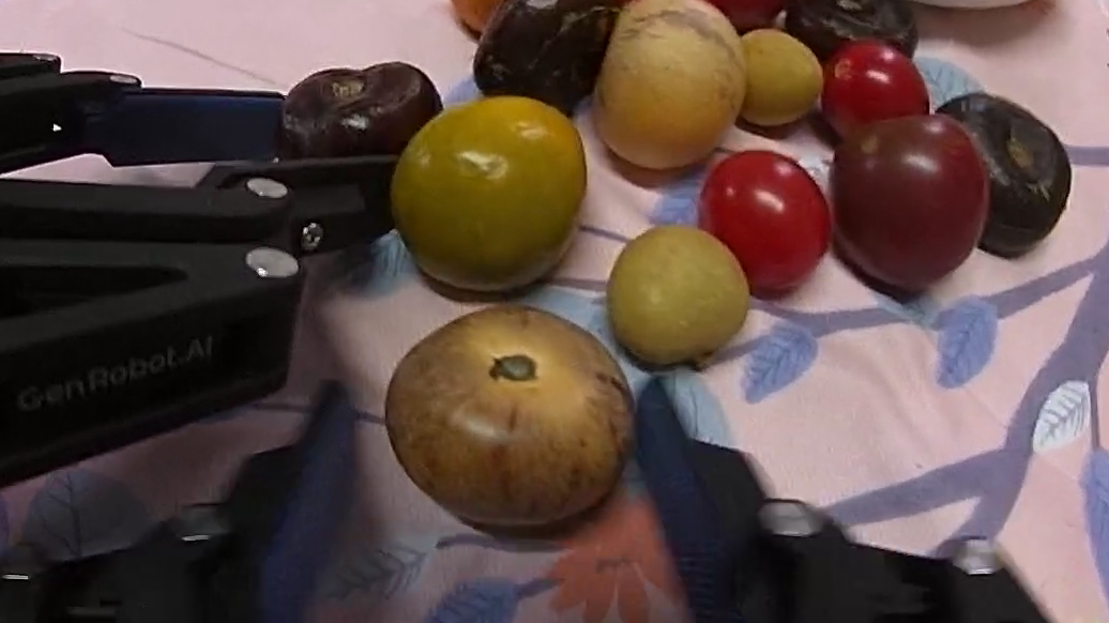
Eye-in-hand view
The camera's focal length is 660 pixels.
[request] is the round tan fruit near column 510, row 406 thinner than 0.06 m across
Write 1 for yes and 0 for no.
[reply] 1
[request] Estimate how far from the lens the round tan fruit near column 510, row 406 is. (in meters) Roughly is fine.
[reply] Maybe 0.10 m.
